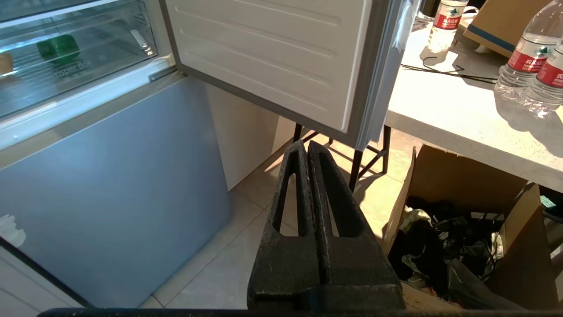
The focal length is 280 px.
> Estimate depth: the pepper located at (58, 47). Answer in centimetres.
~62.3 centimetres
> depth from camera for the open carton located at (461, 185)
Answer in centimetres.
~116.7 centimetres
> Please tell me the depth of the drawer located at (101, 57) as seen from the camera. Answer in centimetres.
~69.7 centimetres
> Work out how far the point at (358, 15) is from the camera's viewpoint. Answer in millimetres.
~376 millimetres
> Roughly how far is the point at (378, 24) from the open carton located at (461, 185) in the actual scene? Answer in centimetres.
~103.6 centimetres
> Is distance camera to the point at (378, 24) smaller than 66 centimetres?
yes
